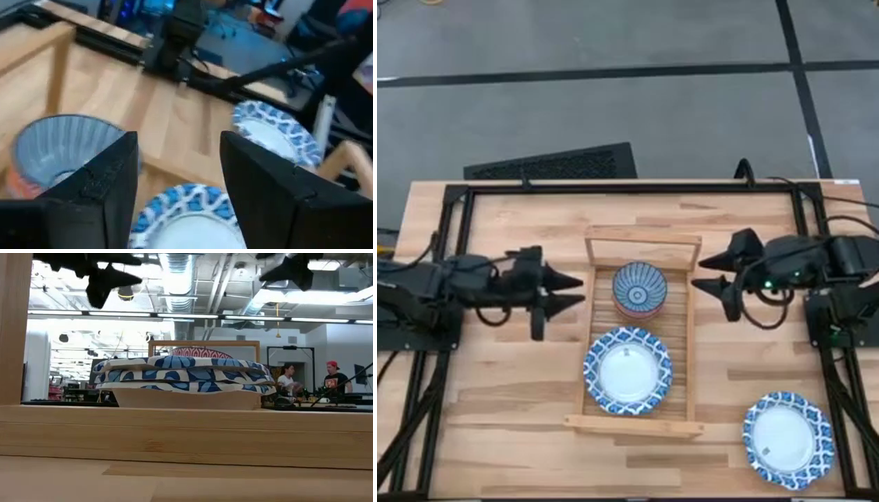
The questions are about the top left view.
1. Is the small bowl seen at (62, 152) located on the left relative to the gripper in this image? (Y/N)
Y
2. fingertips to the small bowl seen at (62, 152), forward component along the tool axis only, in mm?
161
